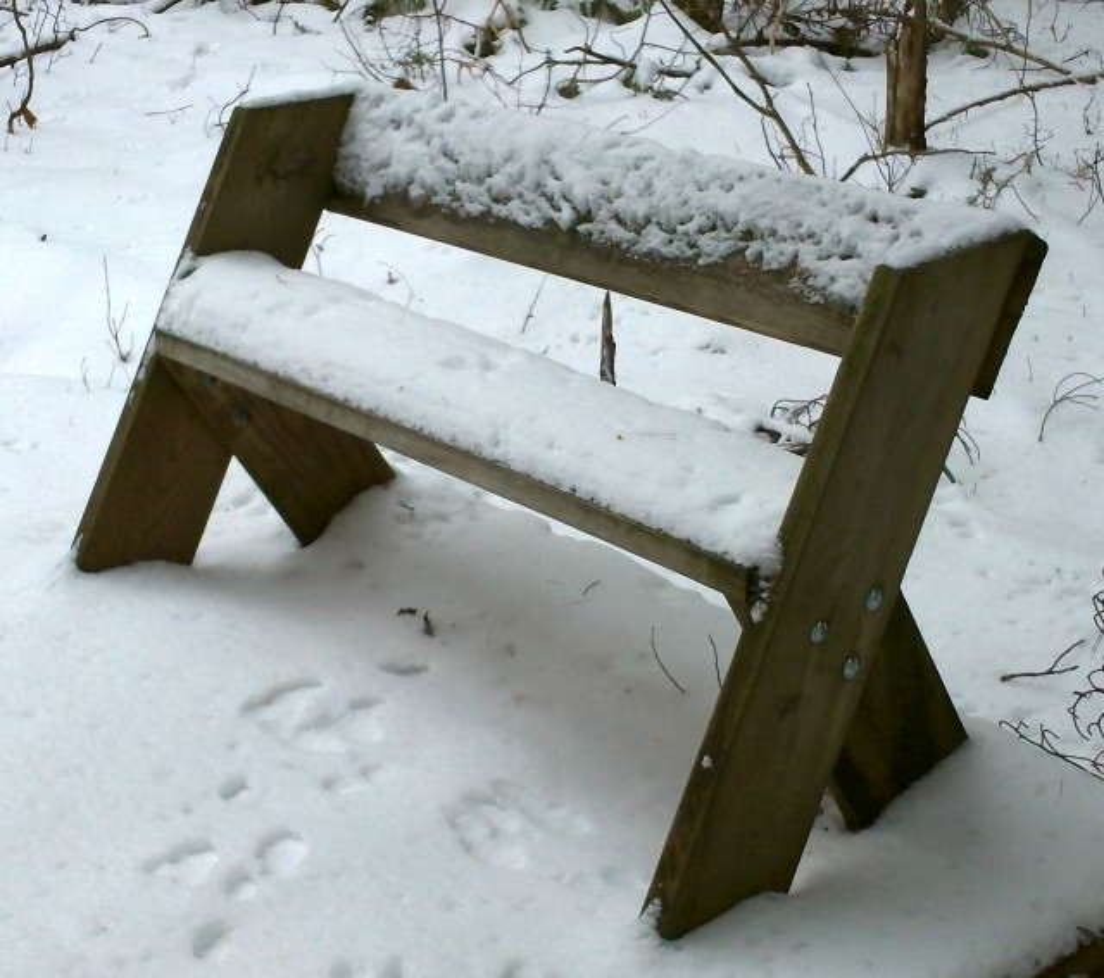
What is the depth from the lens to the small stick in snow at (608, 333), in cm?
375.5
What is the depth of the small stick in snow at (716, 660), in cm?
243.5
